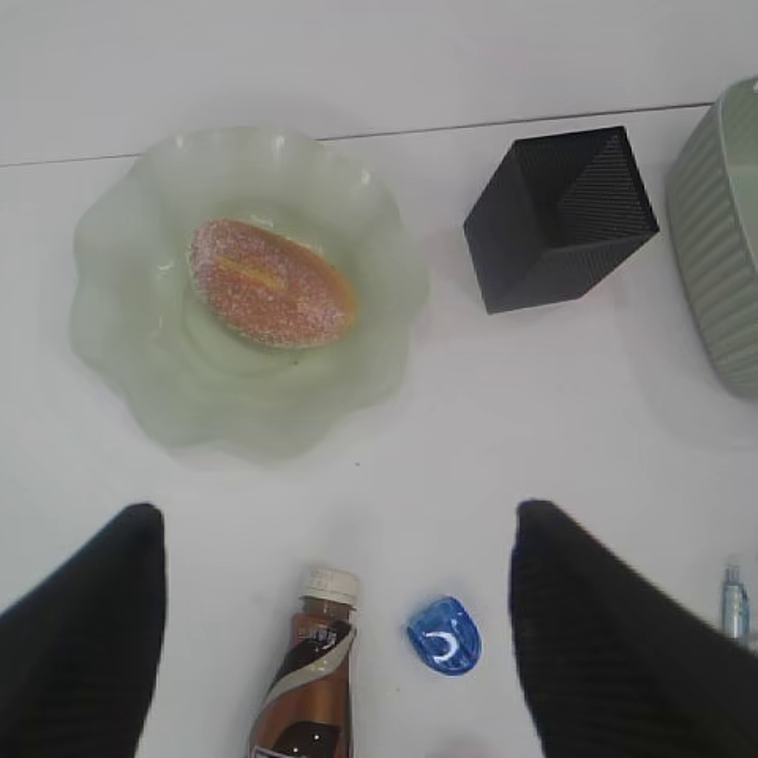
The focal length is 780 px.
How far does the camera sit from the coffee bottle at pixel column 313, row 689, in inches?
16 in

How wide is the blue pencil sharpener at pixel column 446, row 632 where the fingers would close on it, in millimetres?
38 mm

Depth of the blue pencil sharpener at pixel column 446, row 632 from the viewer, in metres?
0.46 m

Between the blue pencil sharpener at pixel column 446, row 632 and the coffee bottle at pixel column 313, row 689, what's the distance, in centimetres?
9 cm

